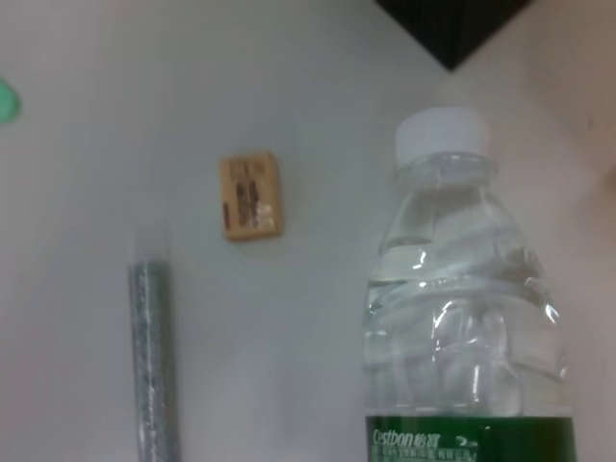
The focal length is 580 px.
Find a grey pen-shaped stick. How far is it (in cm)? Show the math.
Position in the image: (155, 357)
Opposite edges: (131, 342), (172, 340)
Apparent size = sqrt((172 - 131)^2 + (342 - 340)^2) = 41 px
True size ≈ 1.5 cm
Distance from the camera = focal length * true size / apparent size = 580 * 1.5 / 41 = 21.2 cm
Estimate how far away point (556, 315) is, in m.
0.206
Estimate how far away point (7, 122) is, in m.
0.259
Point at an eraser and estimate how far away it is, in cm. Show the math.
Position in the image: (251, 195)
Opposite edges: (247, 154), (254, 240)
Apparent size = sqrt((254 - 247)^2 + (240 - 154)^2) = 86 px
True size ≈ 3.3 cm
Distance from the camera = focal length * true size / apparent size = 580 * 3.3 / 86 = 22.3 cm
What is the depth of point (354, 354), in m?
0.214
